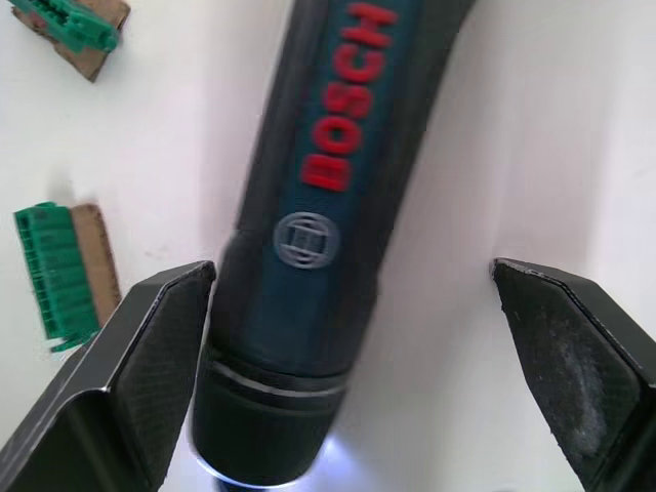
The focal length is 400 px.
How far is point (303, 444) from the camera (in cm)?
8.9
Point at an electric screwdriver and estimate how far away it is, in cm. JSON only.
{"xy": [363, 64], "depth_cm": 7.2}
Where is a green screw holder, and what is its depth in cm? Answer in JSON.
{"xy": [67, 21], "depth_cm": 11.2}
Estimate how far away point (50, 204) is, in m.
0.13
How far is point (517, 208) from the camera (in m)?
0.10
